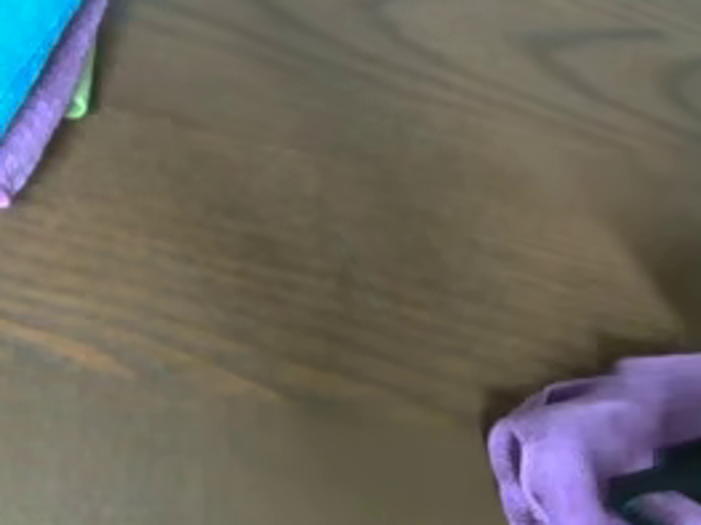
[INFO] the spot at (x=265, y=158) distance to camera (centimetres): 48
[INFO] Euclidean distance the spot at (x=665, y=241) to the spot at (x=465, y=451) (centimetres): 19
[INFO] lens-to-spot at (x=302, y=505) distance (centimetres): 41
